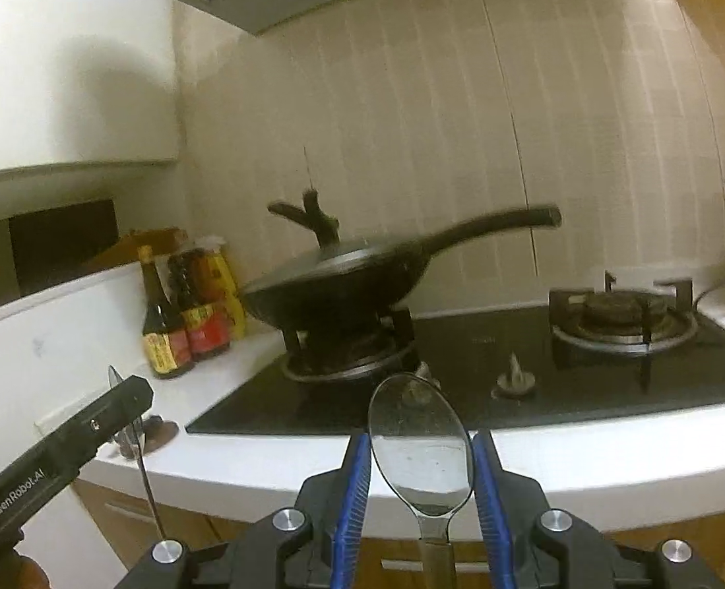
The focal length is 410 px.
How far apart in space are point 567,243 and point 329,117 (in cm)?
57.0

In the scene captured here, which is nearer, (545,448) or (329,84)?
(545,448)

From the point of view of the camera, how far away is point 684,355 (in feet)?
1.17

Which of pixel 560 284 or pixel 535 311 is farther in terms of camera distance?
pixel 560 284

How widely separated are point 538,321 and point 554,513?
1.904ft

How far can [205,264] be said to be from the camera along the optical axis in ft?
2.97

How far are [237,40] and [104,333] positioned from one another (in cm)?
76.7

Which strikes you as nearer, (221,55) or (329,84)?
(329,84)

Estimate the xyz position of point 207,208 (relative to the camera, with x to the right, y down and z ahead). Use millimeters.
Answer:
(-410, -231, 1002)

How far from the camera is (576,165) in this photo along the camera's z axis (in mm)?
693

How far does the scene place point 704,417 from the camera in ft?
0.81

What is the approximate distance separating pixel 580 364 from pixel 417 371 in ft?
0.67

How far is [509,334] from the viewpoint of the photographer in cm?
56.8

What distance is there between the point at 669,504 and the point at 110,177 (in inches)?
47.18

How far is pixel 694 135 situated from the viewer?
58.0 centimetres

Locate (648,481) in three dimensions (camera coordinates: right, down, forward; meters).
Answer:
(0.198, 0.127, 0.210)

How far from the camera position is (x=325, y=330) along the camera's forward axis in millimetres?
580

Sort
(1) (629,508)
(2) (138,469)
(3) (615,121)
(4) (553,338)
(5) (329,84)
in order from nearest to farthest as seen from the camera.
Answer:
(1) (629,508) → (2) (138,469) → (4) (553,338) → (3) (615,121) → (5) (329,84)

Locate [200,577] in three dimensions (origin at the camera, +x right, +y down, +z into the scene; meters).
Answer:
(-0.036, 0.055, 0.064)

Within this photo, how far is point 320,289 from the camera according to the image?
1.632 ft

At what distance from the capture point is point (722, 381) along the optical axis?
0.922 feet

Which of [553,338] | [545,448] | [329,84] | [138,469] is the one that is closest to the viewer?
[545,448]

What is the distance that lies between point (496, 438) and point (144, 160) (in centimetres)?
97.0
